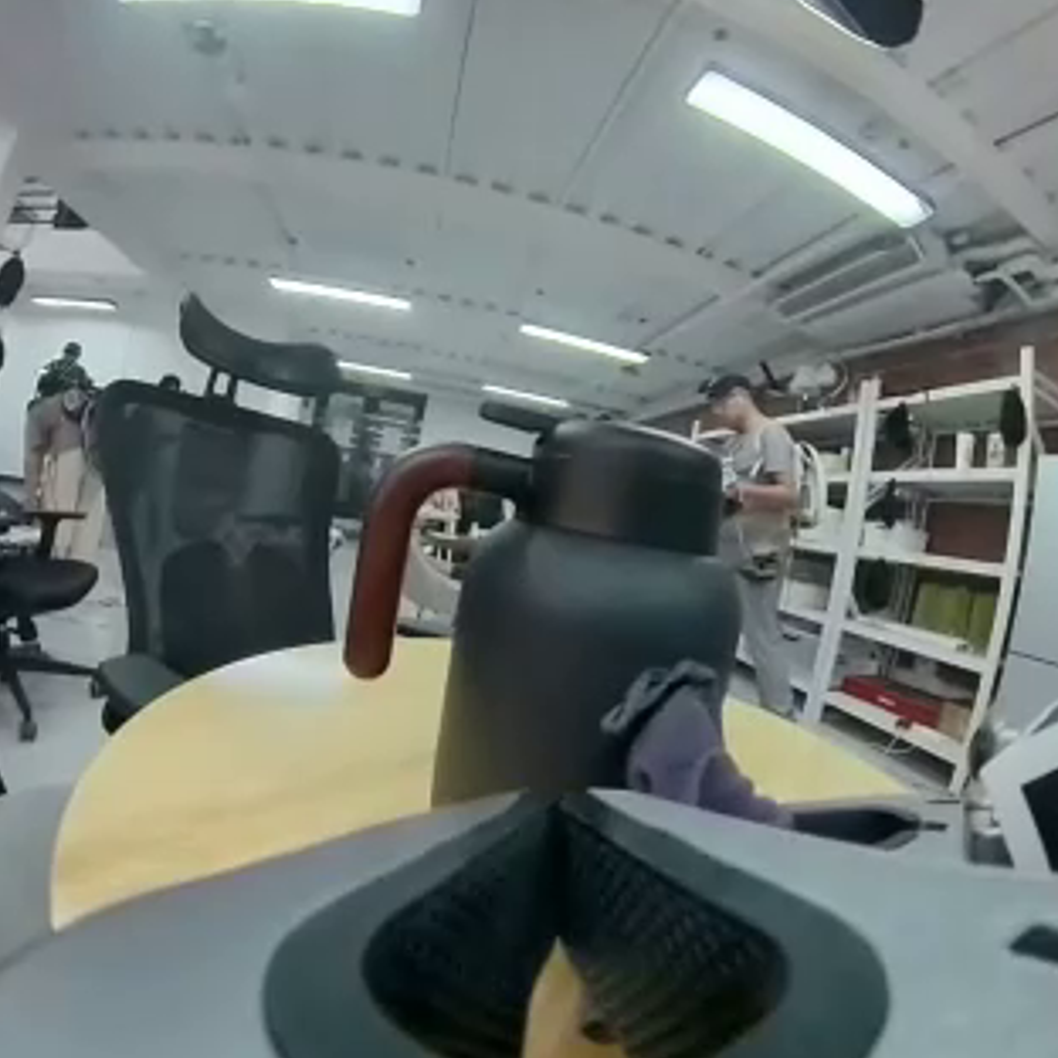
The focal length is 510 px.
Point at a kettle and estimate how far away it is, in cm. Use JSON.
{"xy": [601, 584], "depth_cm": 18.7}
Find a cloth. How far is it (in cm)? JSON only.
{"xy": [669, 710], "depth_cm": 17.8}
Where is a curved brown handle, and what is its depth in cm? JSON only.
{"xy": [418, 476], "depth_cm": 21.1}
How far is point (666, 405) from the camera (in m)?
5.237
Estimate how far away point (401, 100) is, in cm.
208.2
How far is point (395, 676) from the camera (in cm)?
45.0
